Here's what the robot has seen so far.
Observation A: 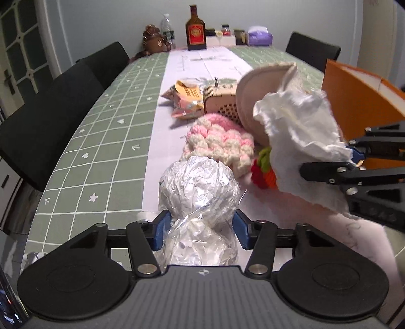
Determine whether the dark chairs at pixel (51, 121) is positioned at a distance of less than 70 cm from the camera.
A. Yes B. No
A
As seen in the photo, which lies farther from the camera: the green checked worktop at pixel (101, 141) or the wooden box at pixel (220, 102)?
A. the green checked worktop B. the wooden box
A
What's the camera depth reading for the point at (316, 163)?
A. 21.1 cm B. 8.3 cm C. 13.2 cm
C
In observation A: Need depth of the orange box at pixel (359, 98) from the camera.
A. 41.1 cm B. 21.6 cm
B
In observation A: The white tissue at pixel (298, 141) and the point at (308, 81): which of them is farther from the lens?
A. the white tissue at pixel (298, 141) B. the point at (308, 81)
B
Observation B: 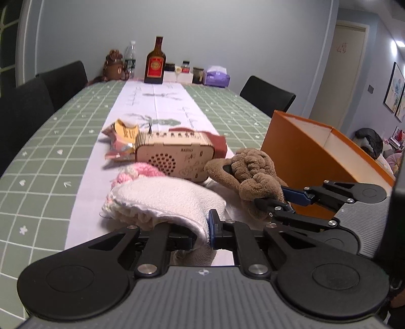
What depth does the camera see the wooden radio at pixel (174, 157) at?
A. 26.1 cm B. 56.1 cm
A
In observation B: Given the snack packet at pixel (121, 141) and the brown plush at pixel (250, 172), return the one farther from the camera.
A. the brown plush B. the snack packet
B
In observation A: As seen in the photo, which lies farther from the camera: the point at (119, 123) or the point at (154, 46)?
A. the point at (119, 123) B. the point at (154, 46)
B
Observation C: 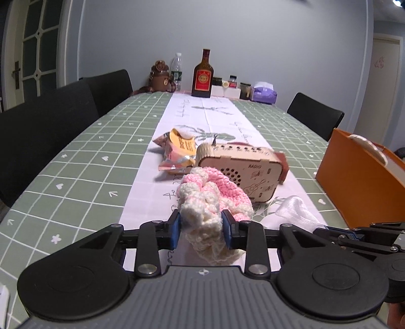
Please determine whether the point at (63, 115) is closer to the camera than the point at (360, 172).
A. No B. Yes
A
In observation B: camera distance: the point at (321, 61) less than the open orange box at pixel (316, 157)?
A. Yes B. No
B
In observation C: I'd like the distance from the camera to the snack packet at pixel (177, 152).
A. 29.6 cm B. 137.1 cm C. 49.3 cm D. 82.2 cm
A
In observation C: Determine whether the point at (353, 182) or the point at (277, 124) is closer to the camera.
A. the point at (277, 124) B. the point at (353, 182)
B
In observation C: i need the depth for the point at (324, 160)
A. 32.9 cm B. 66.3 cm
A
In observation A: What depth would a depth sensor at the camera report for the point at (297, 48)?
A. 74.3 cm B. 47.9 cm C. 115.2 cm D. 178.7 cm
A
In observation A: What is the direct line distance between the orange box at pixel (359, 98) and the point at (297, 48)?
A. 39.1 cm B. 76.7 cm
B
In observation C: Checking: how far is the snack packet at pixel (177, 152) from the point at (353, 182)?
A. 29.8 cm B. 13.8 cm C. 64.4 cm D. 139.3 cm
A
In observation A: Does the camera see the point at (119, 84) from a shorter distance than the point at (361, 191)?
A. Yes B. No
B
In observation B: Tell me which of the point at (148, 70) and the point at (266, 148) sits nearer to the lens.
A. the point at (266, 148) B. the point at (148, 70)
A
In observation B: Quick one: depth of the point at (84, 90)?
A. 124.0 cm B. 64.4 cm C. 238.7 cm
B
